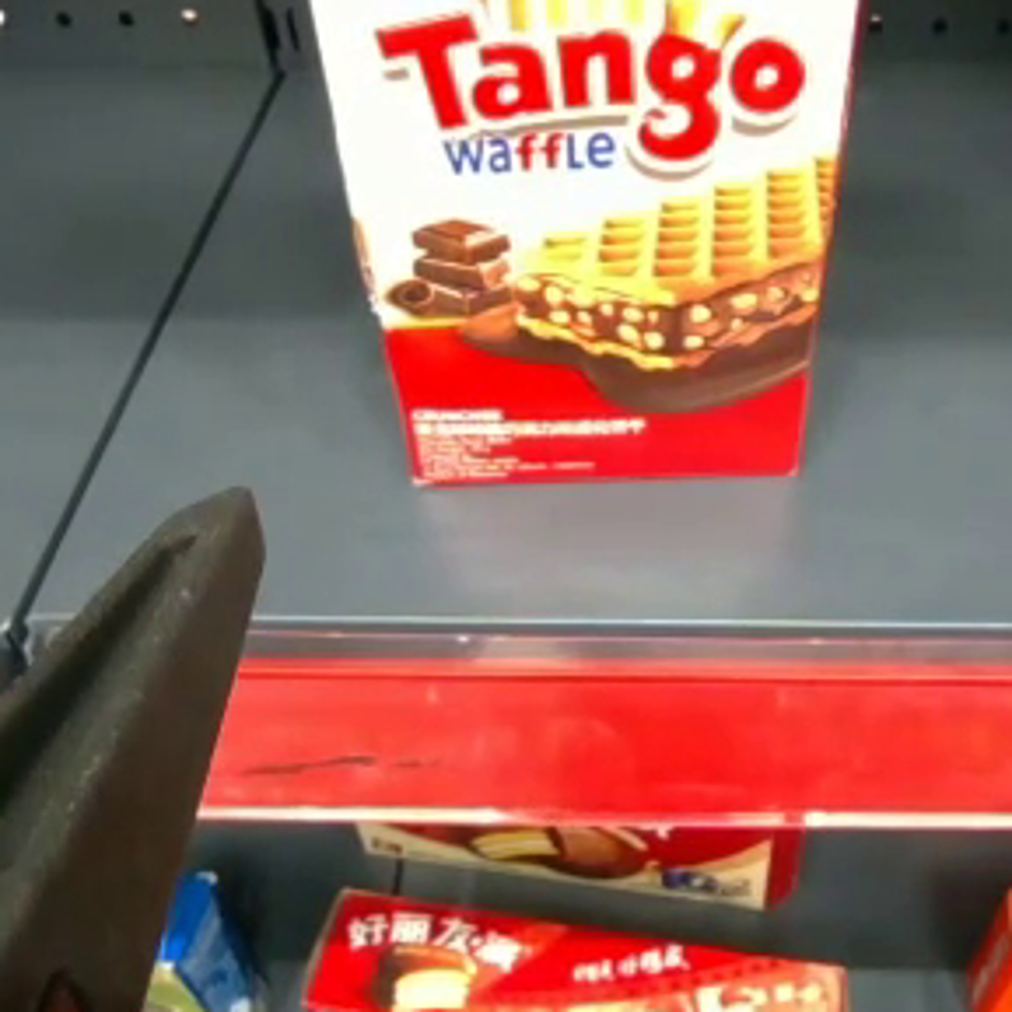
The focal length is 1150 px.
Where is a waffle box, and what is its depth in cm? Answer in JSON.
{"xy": [586, 82], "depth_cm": 20.4}
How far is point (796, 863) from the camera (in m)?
0.61
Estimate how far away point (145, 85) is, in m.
0.41
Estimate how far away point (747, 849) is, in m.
0.58
